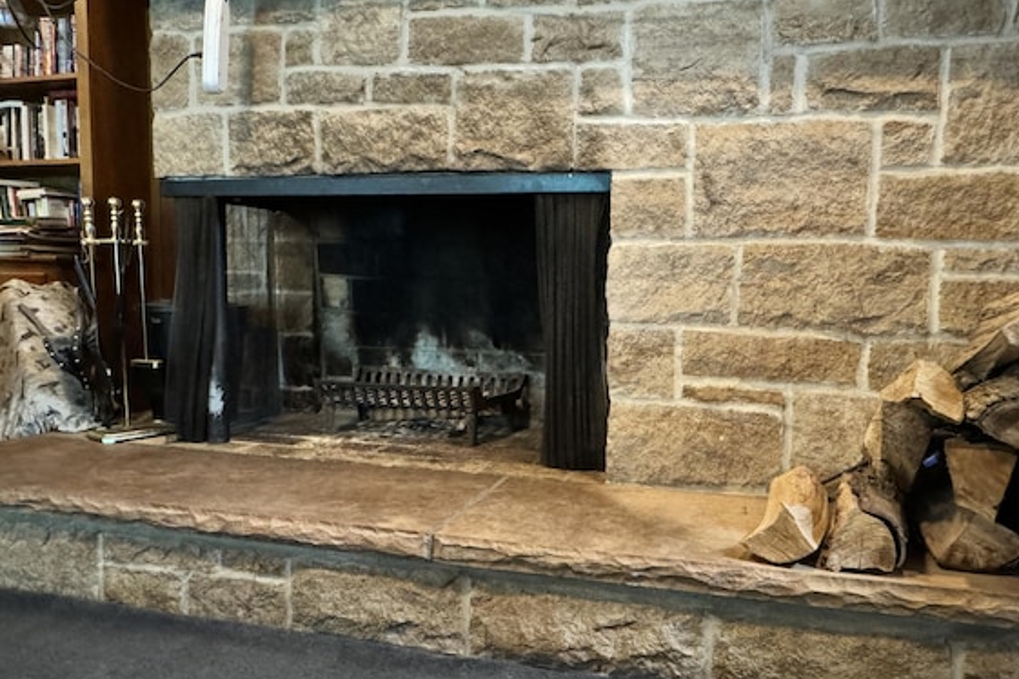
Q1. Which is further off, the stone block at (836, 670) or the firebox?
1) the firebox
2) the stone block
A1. 1

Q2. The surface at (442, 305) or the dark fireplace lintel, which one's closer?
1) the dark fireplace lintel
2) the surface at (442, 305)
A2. 1

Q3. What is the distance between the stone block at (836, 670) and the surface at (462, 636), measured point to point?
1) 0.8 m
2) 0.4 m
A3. 1

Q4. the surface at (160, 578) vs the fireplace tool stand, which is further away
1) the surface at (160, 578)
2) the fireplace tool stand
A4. 2

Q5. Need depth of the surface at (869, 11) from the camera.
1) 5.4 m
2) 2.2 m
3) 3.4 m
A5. 2

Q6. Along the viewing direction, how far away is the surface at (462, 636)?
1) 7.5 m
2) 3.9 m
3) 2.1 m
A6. 3

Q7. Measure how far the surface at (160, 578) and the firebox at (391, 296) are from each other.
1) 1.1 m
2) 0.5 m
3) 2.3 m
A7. 1

